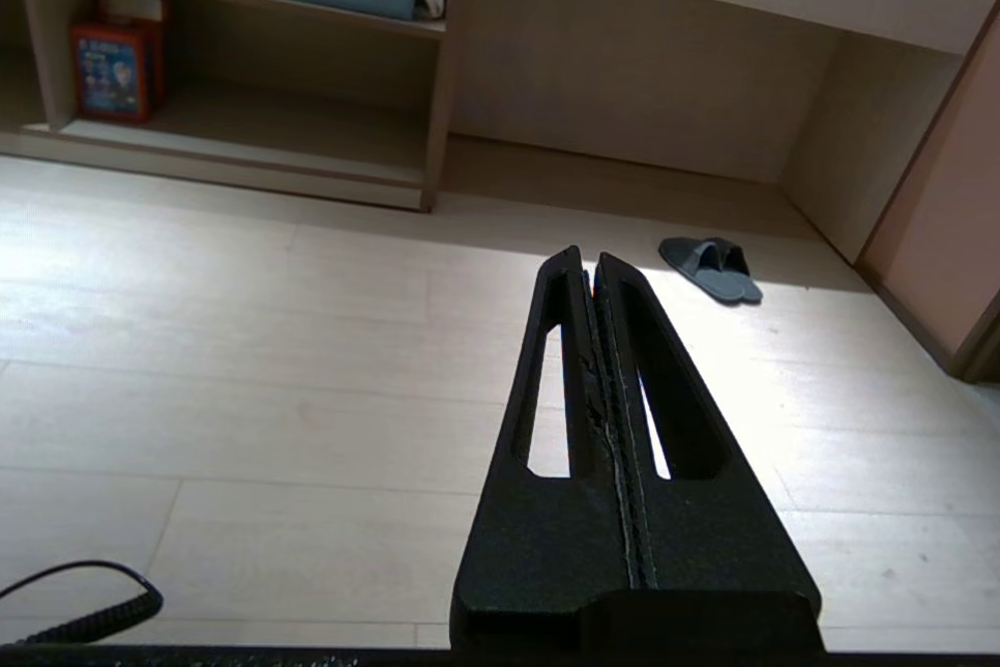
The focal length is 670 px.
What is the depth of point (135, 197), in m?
1.400
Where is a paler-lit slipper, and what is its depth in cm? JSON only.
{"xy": [707, 261], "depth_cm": 165.1}
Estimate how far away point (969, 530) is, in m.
1.098
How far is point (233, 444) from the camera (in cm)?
93.7
